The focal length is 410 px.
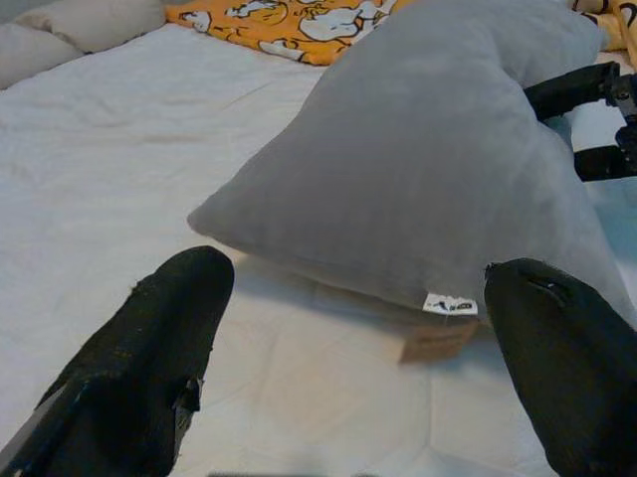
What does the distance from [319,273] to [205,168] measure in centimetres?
29.5

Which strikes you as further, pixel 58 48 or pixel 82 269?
pixel 58 48

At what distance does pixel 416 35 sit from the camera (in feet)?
0.939

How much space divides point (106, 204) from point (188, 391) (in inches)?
17.93

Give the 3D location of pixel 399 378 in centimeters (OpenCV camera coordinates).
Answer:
(5.1, 9.3, 27.2)

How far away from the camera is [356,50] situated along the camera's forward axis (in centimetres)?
31.8

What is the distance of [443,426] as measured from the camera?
24.9 centimetres

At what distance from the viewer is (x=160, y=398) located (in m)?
0.067

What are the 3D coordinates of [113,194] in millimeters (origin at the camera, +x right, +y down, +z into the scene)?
(-248, -53, 480)

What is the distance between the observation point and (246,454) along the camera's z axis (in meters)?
0.246

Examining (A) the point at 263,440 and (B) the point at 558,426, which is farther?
(A) the point at 263,440

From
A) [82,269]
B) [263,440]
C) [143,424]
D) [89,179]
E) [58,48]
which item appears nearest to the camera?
[143,424]

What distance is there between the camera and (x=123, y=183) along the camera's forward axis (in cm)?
49.6

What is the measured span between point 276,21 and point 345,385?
2.657ft

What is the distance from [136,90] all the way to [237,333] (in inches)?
23.08

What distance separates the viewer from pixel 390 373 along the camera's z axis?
27.5 cm

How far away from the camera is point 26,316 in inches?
13.77
